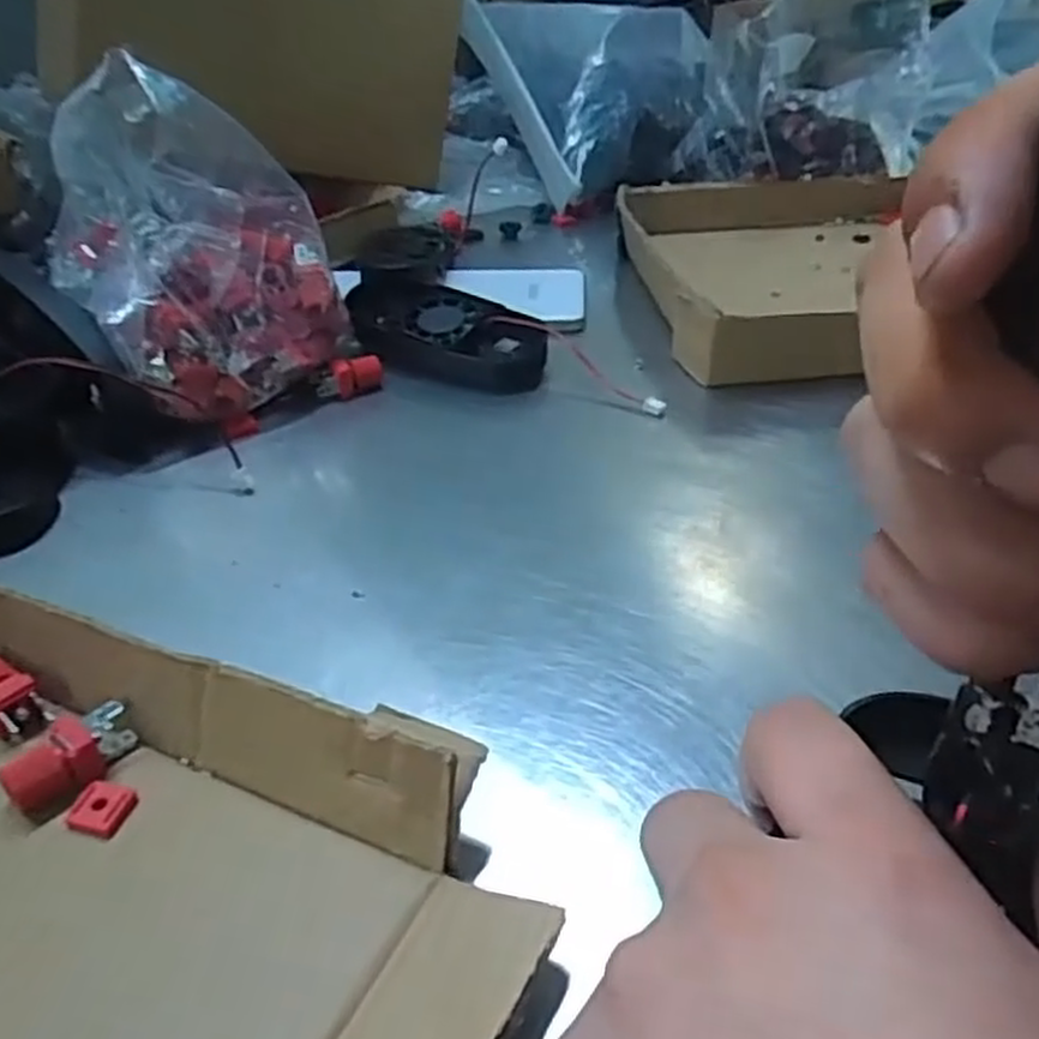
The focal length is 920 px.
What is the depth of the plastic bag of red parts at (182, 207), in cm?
40.4
